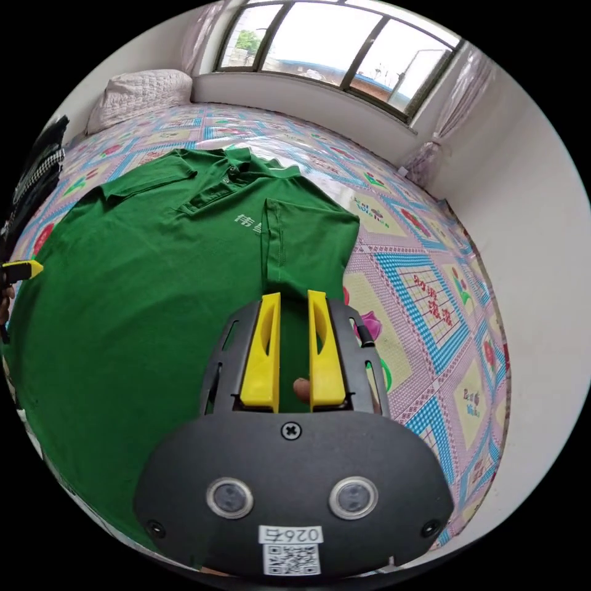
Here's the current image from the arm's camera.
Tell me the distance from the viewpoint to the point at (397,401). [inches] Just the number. 7.4
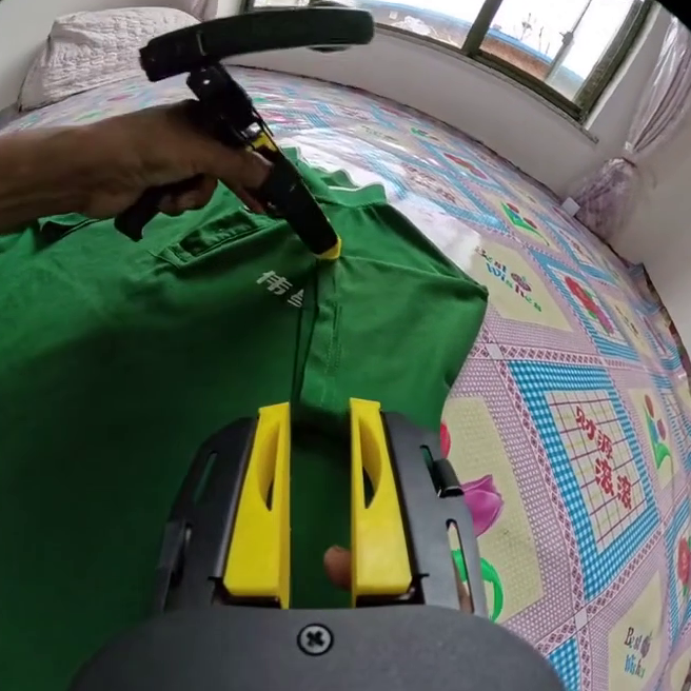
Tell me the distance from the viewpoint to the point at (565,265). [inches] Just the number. 21.9
